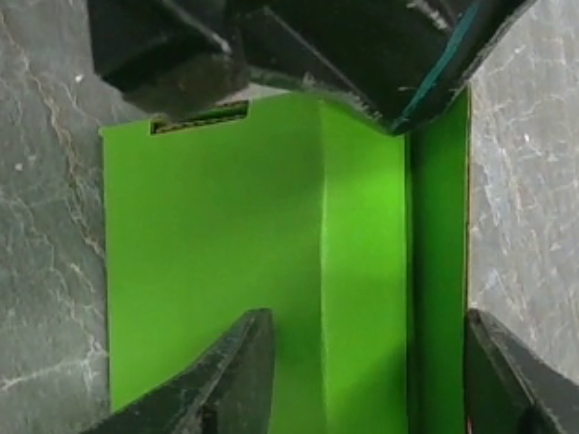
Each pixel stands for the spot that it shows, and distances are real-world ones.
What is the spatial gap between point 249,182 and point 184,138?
2.5 cm

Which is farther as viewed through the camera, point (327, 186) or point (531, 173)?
point (531, 173)

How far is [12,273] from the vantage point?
0.606 ft

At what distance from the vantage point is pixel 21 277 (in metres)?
0.186

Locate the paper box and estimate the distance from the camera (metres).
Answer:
[344, 349], 0.144 metres

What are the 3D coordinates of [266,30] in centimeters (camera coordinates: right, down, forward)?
(-0.3, -2.6, 10.4)

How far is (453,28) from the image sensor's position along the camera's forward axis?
11.6 centimetres

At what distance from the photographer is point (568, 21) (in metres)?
0.400

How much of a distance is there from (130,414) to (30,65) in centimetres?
12.3

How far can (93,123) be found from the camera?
0.660ft

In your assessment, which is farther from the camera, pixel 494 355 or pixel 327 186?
pixel 327 186

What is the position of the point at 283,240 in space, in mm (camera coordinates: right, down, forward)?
(-1, 5, 149)

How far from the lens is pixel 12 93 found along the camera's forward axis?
18.7 centimetres

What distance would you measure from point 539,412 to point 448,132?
7.2 cm

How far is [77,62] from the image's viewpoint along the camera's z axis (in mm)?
199

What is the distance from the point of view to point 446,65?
12.5cm

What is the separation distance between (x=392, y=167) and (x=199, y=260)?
50 mm

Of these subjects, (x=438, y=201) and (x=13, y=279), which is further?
(x=13, y=279)
